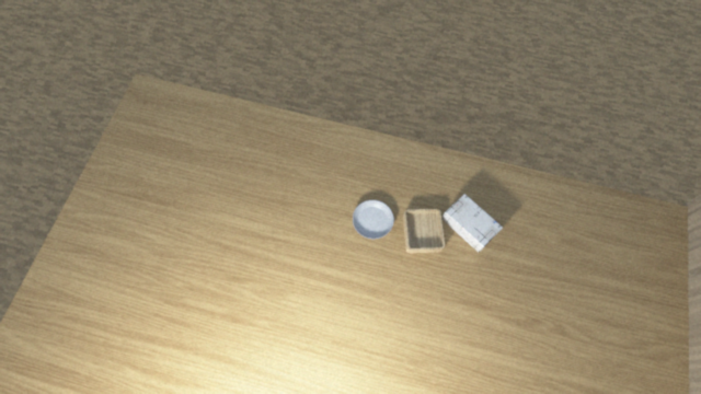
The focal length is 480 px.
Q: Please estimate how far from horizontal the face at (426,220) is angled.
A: 0°.
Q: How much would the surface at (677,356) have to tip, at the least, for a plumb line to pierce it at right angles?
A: 0°.
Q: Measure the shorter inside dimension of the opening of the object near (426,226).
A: 7 cm.
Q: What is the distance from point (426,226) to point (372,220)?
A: 11 cm.
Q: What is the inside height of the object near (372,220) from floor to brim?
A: 1 cm.
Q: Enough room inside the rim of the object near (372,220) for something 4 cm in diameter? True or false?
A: True.
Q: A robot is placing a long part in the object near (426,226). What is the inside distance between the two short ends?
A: 8 cm.
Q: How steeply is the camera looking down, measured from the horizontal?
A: 67°.
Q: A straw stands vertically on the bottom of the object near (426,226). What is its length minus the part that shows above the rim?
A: 2 cm.
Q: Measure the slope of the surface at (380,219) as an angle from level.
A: 0°.
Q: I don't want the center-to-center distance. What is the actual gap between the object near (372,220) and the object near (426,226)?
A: 2 cm.
